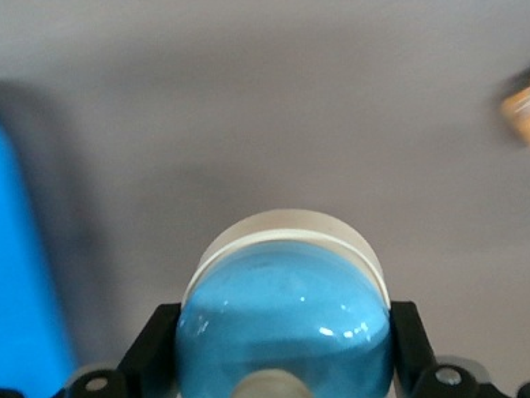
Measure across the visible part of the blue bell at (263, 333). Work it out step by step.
True size ~ 5.6 cm
Edges: (176, 333), (391, 333)
Size in pixels = 391 - 176 = 215 px
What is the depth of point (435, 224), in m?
0.27
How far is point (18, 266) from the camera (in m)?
0.25
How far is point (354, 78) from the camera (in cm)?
25.8
